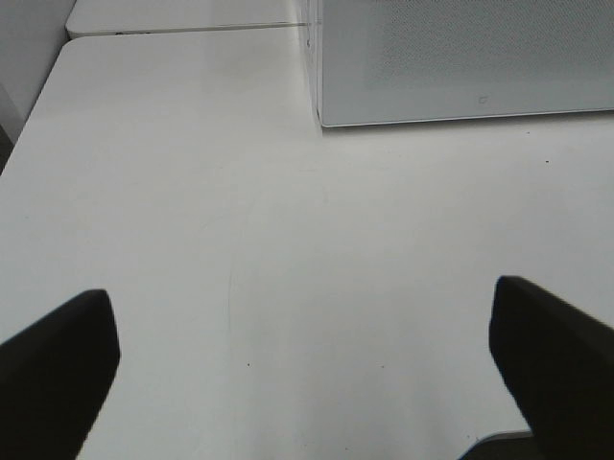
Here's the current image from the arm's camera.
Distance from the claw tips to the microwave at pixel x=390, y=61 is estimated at 0.397 metres.
